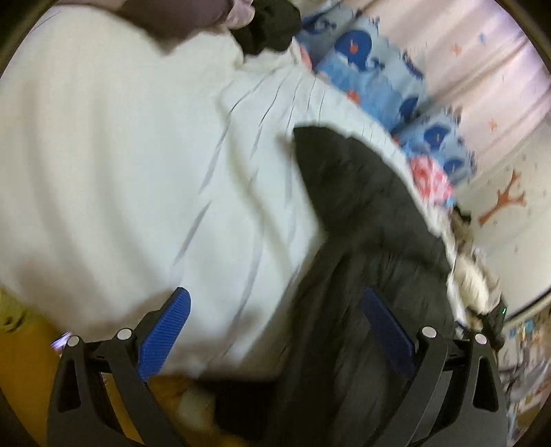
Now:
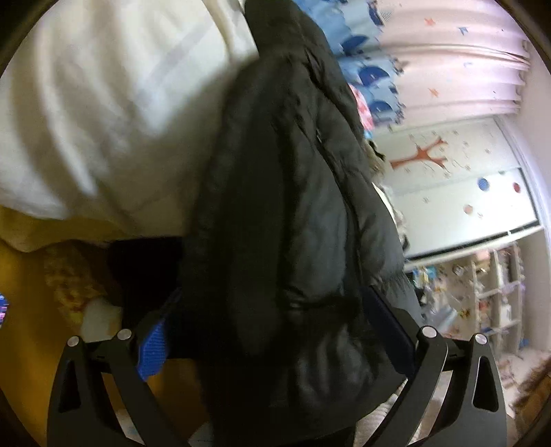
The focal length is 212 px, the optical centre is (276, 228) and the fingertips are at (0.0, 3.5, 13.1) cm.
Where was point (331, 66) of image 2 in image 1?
[391, 225]
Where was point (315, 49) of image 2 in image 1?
[372, 211]
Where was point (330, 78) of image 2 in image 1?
[391, 236]
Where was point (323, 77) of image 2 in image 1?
[384, 240]
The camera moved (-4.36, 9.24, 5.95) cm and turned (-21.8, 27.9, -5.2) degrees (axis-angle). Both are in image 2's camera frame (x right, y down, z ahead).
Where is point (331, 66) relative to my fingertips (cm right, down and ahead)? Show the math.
Match in image 1: (391, 225)
Lens distortion: too large to triangulate
Depth ≈ 16.9 cm
Right of the camera ≈ 5.7 cm
Down from the camera ≈ -17.1 cm
Offset = (right, down, depth) - fingertips = (5.7, -17.1, 16.9) - (0.0, 3.5, 13.1) = (5.7, -20.6, 3.8) cm
Between the fingers? no
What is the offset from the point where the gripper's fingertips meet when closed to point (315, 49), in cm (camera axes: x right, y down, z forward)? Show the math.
Match in image 1: (372, 211)
Lens distortion: too large to triangulate
Depth ≈ 15.0 cm
Right of the camera ≈ 3.8 cm
Down from the camera ≈ -17.7 cm
Offset = (right, down, depth) - fingertips = (3.8, -17.7, 15.0) - (0.0, 3.5, 13.1) = (3.8, -21.2, 1.9) cm
Between the fingers? no
